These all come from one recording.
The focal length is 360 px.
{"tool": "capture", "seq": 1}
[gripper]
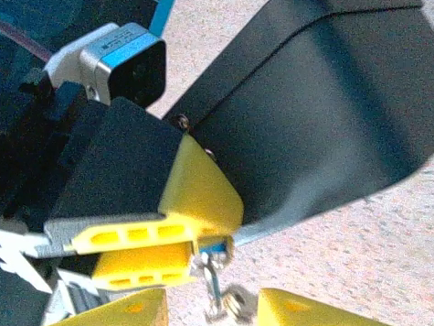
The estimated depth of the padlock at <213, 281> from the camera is 5.8 inches.
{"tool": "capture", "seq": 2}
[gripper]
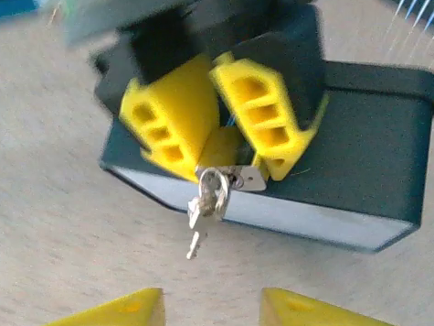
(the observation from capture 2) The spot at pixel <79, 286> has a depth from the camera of 11.4 inches.
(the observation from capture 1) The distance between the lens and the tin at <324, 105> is 4.6 inches.
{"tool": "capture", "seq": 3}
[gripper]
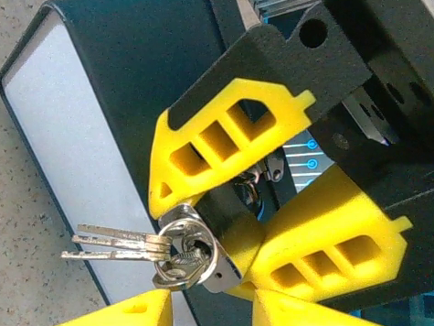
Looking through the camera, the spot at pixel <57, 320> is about 10.1 inches away.
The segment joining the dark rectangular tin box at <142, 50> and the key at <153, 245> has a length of 2.8 inches.
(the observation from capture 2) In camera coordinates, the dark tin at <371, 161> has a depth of 6.3 inches.
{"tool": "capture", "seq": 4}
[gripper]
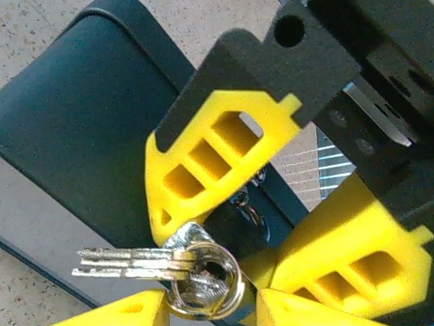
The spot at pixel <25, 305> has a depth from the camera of 8.5 inches.
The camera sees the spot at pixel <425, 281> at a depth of 2.9 inches.
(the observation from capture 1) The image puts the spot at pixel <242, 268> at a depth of 12.8 inches.
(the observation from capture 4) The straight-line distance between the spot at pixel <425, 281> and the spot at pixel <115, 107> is 3.9 inches.
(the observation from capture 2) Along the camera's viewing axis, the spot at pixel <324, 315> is 2.9 inches out.
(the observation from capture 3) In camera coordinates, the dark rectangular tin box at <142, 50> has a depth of 5.1 inches.
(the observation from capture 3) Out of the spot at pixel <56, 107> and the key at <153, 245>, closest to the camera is the key at <153, 245>.
